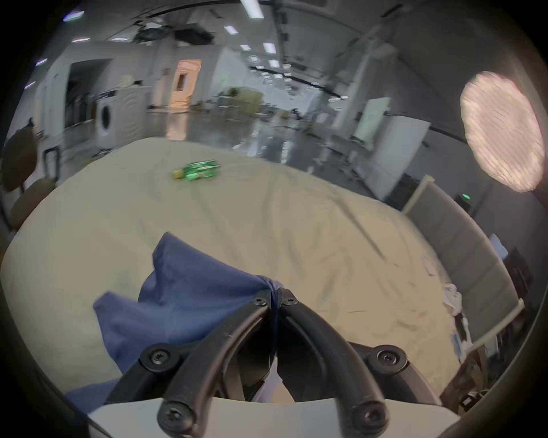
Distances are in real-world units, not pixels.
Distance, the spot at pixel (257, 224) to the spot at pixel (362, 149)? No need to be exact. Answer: 135 in.
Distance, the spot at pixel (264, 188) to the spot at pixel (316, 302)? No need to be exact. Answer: 17 in.
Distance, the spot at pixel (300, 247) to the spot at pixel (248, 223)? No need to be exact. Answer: 6 in.
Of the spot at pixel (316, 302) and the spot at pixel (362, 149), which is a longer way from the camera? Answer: The spot at pixel (362, 149).
